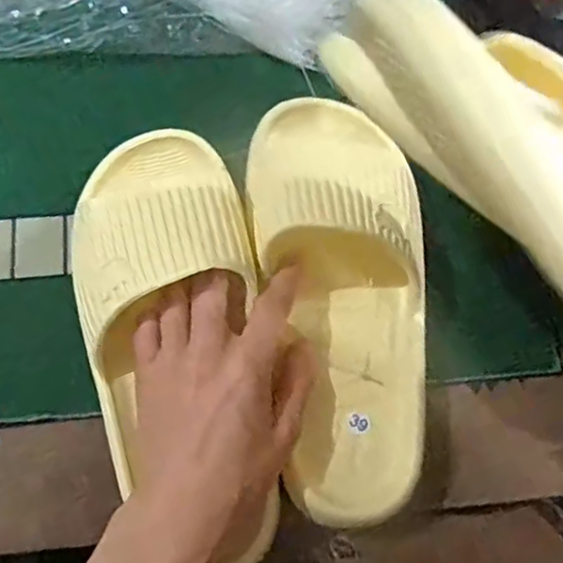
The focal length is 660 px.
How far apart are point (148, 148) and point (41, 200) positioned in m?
0.085

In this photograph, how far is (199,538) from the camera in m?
0.307

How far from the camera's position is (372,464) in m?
0.361

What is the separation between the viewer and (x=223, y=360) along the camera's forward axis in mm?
329

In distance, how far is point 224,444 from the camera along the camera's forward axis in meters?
0.316

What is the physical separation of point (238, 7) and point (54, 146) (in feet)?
0.517

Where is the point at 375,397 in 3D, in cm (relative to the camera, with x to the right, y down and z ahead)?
(5.2, 6.4, 37.8)

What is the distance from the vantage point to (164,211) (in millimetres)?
361

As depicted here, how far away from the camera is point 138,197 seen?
370 millimetres

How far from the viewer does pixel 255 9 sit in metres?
0.437

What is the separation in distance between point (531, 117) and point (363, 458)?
26.0 cm

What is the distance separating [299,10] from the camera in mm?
432

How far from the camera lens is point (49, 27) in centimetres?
44.4

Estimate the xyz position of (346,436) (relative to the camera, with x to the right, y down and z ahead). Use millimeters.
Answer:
(35, 84, 370)

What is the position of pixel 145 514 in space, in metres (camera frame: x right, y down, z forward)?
(-0.065, 0.110, 0.317)
